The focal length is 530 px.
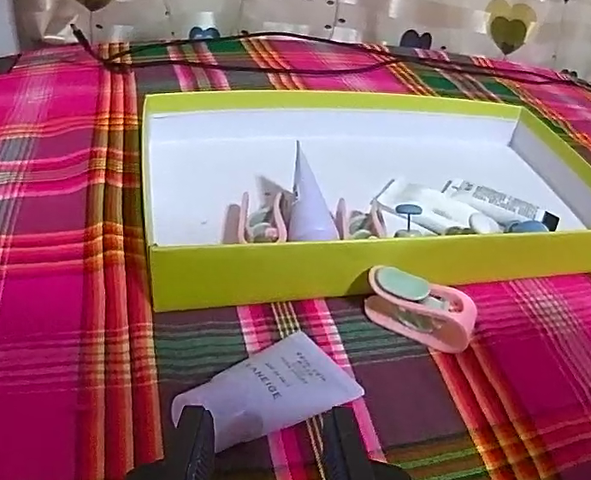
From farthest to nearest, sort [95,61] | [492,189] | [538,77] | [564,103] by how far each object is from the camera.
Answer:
[538,77] > [564,103] > [95,61] > [492,189]

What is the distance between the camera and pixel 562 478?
172 millimetres

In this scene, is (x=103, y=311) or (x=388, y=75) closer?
(x=103, y=311)

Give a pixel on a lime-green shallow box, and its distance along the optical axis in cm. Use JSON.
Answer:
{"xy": [277, 273], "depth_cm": 21.9}

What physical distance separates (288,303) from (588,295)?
0.171m

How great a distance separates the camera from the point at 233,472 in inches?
6.46

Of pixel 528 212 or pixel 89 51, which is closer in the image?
pixel 528 212

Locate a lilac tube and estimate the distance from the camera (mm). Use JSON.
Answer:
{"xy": [272, 390], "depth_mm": 172}

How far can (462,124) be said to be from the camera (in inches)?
14.82

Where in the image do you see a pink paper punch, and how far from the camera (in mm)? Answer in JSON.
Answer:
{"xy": [421, 307], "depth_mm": 211}

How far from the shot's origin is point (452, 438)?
0.184m

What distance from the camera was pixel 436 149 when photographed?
368 millimetres

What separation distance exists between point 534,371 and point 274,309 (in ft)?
0.397

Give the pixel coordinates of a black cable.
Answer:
[363, 65]

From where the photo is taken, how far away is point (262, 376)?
176 mm

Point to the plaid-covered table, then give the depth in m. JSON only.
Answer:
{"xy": [2, 313], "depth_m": 0.205}

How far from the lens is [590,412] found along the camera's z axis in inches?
7.81

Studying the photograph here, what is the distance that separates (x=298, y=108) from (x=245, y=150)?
47 mm

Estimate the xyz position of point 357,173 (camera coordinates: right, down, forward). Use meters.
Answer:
(0.038, -0.041, 0.324)

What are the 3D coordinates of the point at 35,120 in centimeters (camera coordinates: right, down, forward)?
(-18.9, -9.1, 34.8)

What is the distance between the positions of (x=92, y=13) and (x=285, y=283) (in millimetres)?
414

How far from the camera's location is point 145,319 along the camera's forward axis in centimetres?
21.3
